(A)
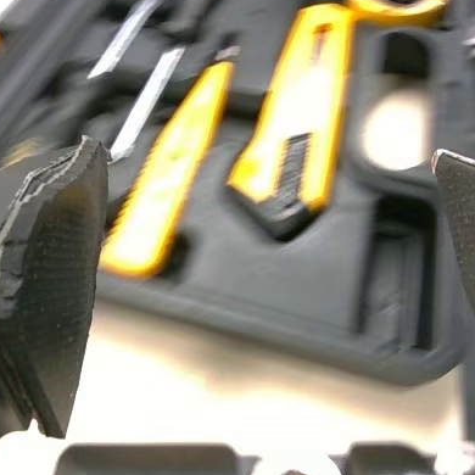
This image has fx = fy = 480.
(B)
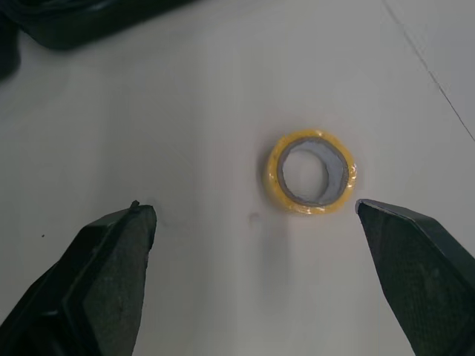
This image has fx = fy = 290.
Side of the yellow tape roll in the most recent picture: right.
